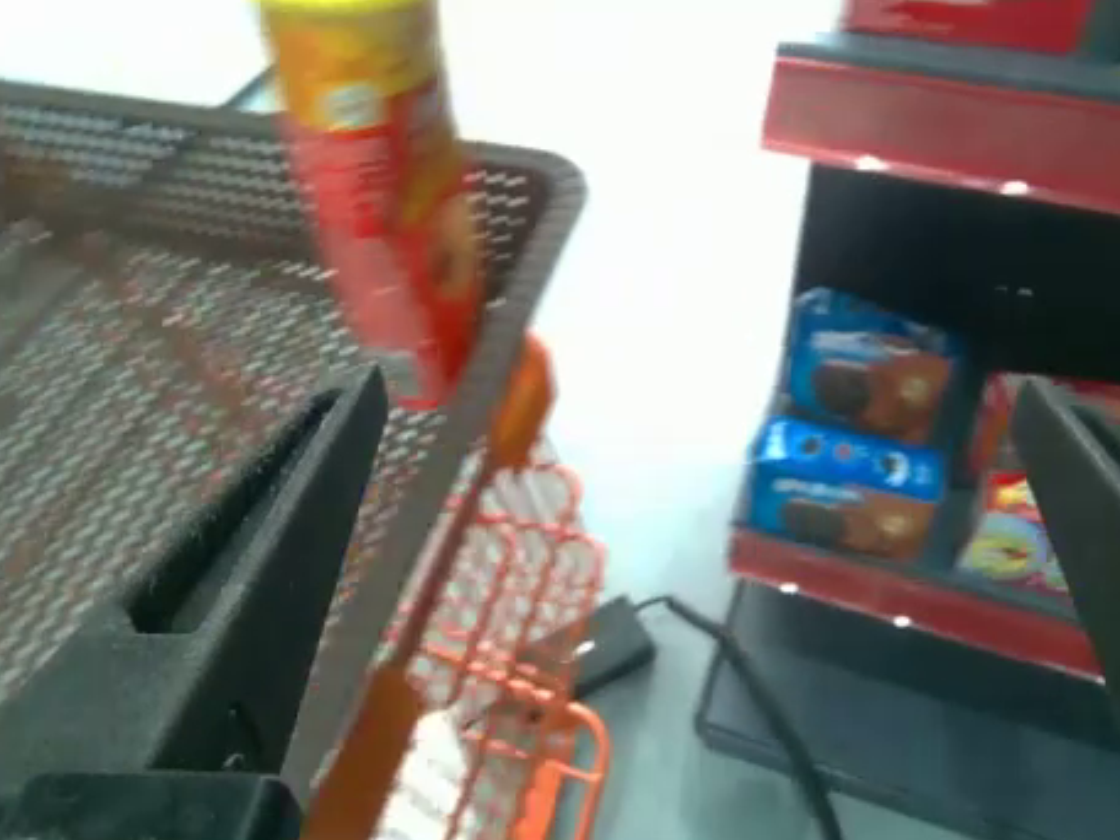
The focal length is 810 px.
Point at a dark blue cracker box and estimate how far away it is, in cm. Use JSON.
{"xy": [848, 487], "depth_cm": 50.5}
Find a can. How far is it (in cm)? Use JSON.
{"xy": [357, 52], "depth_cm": 20.9}
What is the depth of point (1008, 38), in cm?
28.2
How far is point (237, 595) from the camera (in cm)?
8.3
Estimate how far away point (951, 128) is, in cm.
28.4
